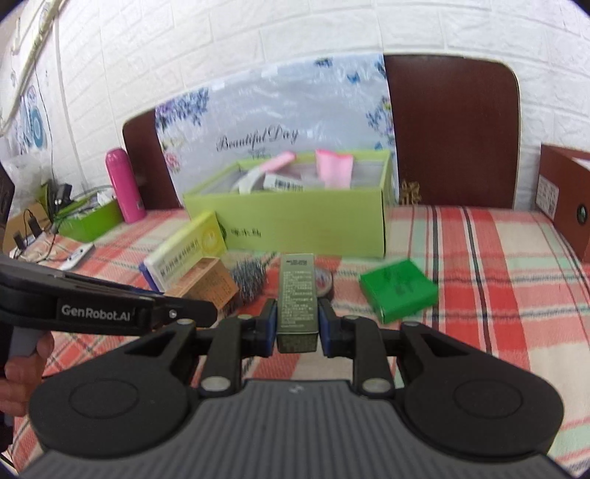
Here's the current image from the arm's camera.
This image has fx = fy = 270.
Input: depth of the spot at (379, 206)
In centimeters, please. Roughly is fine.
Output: 27 cm
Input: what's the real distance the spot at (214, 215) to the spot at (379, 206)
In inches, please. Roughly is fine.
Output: 9 in
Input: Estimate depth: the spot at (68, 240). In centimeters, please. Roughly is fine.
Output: 61 cm
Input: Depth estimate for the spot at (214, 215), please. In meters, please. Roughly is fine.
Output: 0.36 m
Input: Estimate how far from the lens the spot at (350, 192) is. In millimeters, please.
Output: 279 mm
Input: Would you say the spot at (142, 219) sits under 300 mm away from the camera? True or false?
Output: False
